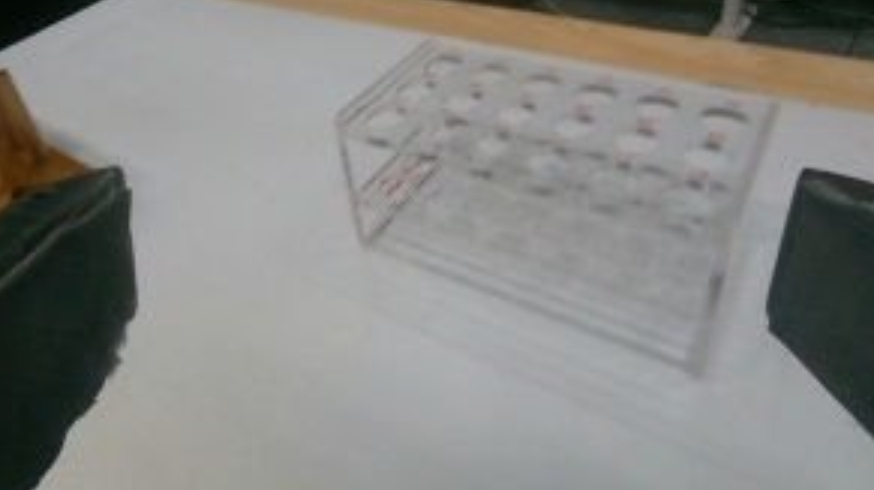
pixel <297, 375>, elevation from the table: 0 centimeters.
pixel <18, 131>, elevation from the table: 4 centimeters.
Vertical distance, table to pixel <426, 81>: 7 centimeters.
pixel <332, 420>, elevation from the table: 0 centimeters.
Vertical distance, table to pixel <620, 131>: 7 centimeters.
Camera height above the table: 22 centimeters.
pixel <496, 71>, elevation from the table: 7 centimeters.
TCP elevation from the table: 15 centimeters.
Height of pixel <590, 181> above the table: 7 centimeters.
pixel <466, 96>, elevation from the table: 7 centimeters.
